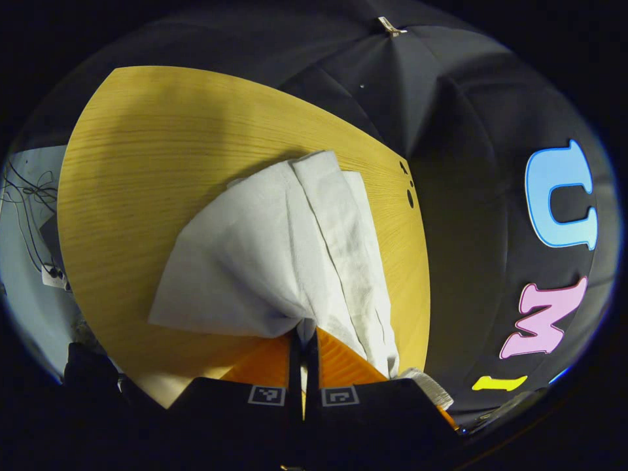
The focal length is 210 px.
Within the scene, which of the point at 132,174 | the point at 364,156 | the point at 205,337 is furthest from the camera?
the point at 364,156

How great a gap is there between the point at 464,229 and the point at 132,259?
2.319 ft

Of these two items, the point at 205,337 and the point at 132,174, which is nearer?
the point at 132,174

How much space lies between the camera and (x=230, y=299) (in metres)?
0.11

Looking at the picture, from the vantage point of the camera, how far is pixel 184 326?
0.285ft

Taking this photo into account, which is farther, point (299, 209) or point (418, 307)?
point (418, 307)

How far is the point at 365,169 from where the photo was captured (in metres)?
0.28

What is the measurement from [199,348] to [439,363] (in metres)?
0.95

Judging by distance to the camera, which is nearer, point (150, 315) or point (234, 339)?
point (150, 315)

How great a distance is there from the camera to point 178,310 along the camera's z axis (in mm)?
86

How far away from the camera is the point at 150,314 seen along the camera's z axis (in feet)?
0.25

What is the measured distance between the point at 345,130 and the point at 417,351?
68.8 cm

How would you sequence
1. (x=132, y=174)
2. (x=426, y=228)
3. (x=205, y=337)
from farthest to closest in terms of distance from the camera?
1. (x=426, y=228)
2. (x=205, y=337)
3. (x=132, y=174)

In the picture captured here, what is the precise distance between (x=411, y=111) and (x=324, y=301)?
0.69 metres

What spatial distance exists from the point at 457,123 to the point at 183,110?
2.226 ft

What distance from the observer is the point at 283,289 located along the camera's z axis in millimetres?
126

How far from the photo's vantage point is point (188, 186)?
9.7cm

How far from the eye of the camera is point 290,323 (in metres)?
0.12

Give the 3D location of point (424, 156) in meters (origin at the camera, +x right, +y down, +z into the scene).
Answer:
(0.363, -0.293, 0.574)

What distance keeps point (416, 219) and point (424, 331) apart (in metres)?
0.43

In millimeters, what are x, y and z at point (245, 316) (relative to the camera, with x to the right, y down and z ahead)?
(-40, 54, 109)

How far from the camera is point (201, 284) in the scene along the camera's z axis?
0.320 feet

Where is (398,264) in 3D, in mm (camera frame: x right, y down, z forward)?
(152, 59, 353)
